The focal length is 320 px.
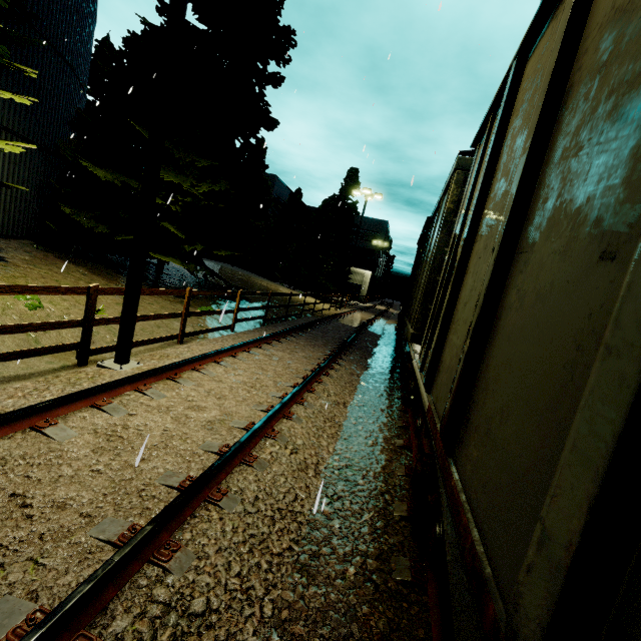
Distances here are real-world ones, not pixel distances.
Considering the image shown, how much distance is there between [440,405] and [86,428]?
3.78 meters

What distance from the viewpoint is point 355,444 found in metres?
4.82

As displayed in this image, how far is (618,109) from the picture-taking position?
1.00 meters

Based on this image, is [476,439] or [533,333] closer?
[533,333]

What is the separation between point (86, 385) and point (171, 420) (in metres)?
1.50

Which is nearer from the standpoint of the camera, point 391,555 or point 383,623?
point 383,623

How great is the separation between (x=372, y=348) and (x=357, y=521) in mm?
10402

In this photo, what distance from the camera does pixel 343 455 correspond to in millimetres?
4473

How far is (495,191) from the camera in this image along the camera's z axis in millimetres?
2406

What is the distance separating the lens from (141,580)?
84.2 inches

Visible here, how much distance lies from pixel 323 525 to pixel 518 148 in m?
3.49

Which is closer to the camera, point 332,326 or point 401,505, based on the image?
point 401,505

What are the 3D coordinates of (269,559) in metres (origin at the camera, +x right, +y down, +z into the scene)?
(-0.41, 1.95, 2.61)

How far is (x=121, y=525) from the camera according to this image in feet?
8.15

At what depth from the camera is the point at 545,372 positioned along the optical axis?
1016 millimetres

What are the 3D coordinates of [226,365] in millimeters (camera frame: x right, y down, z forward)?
(-1976, 940, 6762)

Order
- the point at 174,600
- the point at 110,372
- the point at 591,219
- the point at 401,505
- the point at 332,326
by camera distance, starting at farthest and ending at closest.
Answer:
the point at 332,326 → the point at 110,372 → the point at 401,505 → the point at 174,600 → the point at 591,219

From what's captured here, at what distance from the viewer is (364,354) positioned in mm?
11664

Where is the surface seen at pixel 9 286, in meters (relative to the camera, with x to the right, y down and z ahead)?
(-4.08, -0.44, 4.20)

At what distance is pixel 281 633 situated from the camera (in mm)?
2115

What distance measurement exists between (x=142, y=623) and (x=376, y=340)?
571 inches

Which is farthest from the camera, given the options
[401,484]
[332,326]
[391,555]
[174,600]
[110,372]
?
[332,326]

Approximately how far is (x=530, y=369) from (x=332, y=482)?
3.27m
